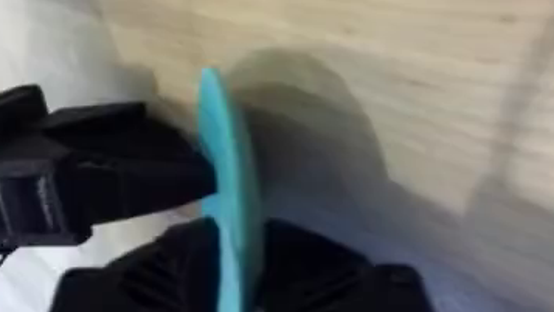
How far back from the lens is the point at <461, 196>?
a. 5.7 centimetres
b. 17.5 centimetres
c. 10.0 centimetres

b

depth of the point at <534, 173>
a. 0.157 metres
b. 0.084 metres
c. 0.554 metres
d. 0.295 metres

a

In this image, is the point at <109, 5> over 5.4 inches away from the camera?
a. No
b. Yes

b

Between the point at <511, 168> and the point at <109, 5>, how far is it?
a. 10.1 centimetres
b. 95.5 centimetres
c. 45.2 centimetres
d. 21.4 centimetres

d

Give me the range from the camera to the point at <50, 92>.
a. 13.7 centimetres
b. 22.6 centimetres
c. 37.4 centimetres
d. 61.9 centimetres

c

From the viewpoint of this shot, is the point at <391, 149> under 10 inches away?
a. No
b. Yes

b

